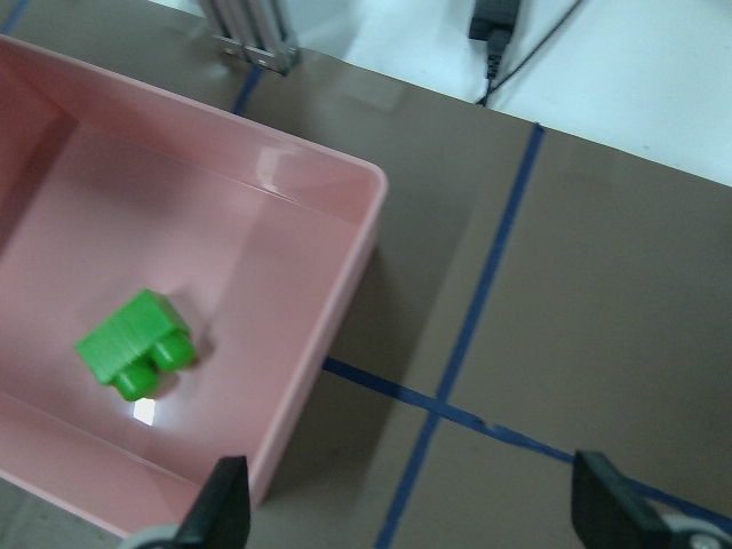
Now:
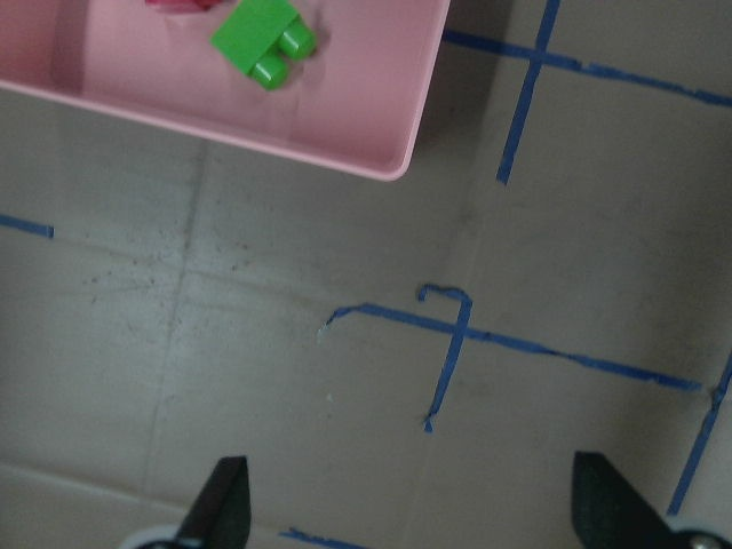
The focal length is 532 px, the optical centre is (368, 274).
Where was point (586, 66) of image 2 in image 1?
[490, 428]
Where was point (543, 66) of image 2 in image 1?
[442, 420]
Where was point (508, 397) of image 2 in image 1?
out of view
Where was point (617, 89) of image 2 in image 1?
[525, 460]
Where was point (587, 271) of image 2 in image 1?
out of view
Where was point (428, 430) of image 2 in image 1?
out of view
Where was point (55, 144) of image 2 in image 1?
out of view
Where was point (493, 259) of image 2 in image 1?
out of view
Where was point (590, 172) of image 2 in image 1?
out of view
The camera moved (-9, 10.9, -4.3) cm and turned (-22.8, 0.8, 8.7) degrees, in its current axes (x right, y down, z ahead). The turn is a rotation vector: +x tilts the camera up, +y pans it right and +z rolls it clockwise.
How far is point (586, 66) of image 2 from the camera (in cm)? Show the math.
Match in image 1: (490, 428)
Lens distortion: small
Corrected for the turn = (490, 428) rotated by (22.8, -0.8, -8.7) degrees = (484, 194)
Shift in y = 194 - 66 = 128 px
Pixels from centre = 194 - 274 = -80 px
Depth = (focal length * move down - pixels from centre * move ahead) / shift = (532 * 10.9 - (-80) * (-4.3)) / 128 = (5798.8 - 344) / 128 = 5454.8 / 128 = 42.6 cm
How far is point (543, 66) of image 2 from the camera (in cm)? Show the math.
Match in image 1: (442, 420)
Lens distortion: small
Corrected for the turn = (442, 420) rotated by (22.8, -0.8, -8.7) degrees = (437, 193)
Shift in y = 193 - 66 = 127 px
Pixels from centre = 193 - 274 = -81 px
Depth = (focal length * move down - pixels from centre * move ahead) / shift = (532 * 10.9 - (-81) * (-4.3)) / 127 = (5798.8 - 348.3) / 127 = 5450.5 / 127 = 42.9 cm
